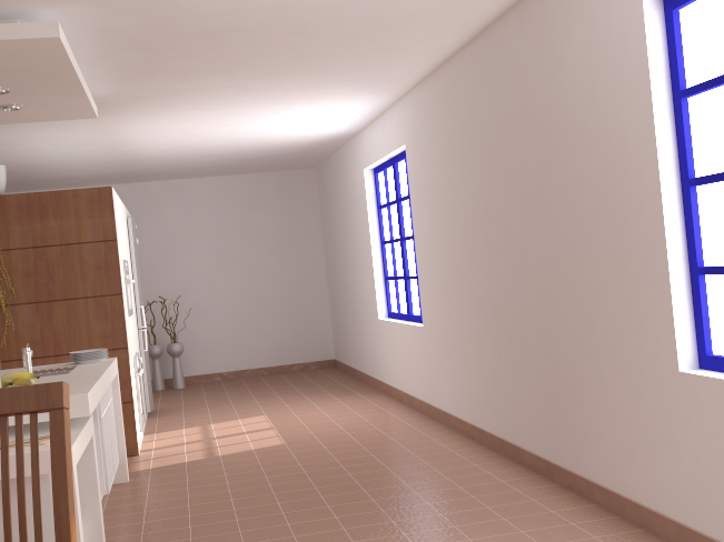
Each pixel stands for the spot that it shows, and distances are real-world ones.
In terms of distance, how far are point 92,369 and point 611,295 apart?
9.71 ft

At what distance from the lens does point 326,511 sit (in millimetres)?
5044

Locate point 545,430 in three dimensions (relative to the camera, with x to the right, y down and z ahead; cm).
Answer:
(98, 85, 527)

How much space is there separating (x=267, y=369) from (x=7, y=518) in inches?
402

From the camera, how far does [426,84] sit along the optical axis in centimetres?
691

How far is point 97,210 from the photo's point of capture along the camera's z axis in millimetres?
7247

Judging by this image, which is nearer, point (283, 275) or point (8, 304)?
point (8, 304)

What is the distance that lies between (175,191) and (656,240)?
29.1ft

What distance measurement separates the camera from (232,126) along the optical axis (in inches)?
324

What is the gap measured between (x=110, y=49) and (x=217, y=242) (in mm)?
6954

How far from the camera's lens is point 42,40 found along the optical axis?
14.2ft

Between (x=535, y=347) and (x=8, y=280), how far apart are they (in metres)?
3.95

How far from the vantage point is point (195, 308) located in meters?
12.0

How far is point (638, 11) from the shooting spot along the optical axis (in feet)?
12.5

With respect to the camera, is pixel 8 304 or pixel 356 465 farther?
pixel 8 304

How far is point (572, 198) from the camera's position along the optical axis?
4618 mm

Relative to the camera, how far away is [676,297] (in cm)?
379

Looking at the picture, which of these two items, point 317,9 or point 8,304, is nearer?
point 317,9

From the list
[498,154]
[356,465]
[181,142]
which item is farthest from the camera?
[181,142]

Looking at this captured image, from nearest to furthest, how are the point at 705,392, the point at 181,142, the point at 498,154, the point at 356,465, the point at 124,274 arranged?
the point at 705,392 < the point at 498,154 < the point at 356,465 < the point at 124,274 < the point at 181,142

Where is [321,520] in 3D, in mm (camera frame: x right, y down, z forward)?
(-198, 1233, 4874)

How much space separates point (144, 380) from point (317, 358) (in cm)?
339

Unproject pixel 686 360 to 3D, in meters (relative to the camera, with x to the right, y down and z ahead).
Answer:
(1.25, 0.34, 3.79)
